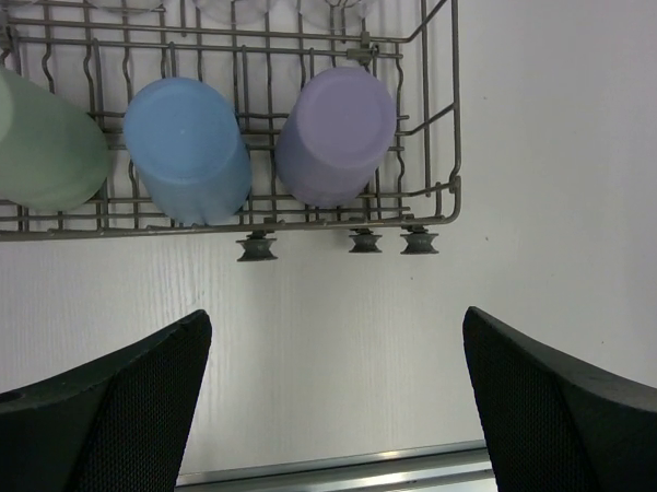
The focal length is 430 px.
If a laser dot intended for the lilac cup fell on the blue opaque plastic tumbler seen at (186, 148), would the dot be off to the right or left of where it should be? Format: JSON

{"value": "left"}

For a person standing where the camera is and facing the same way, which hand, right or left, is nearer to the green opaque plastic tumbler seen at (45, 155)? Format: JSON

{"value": "left"}

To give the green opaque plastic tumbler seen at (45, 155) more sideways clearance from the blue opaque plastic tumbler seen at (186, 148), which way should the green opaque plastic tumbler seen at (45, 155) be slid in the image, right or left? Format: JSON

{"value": "left"}

